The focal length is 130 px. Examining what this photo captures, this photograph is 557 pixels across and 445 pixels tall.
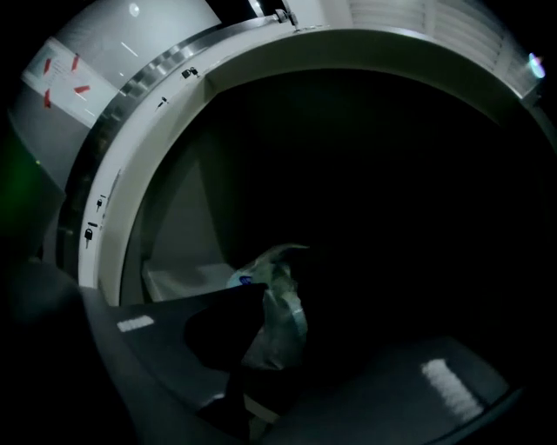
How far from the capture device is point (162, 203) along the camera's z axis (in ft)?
0.361

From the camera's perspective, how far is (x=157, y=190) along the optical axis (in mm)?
103

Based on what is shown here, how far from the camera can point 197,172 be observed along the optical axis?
12.8 centimetres

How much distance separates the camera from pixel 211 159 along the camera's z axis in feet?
0.440

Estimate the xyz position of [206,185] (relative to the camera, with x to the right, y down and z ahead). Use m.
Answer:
(-0.086, -0.041, 0.141)

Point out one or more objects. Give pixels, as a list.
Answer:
- pack (281, 322)

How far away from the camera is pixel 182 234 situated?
0.442ft

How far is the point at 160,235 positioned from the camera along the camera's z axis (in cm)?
11.5

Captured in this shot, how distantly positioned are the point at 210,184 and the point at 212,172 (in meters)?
0.015

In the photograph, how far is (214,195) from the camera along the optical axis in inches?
6.01

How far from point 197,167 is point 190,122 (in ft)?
0.159

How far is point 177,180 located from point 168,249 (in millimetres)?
81

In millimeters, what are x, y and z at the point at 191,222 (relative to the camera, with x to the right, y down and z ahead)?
(-105, 2, 140)

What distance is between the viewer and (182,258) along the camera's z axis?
14.1cm

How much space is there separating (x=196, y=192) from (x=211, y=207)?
0.026m
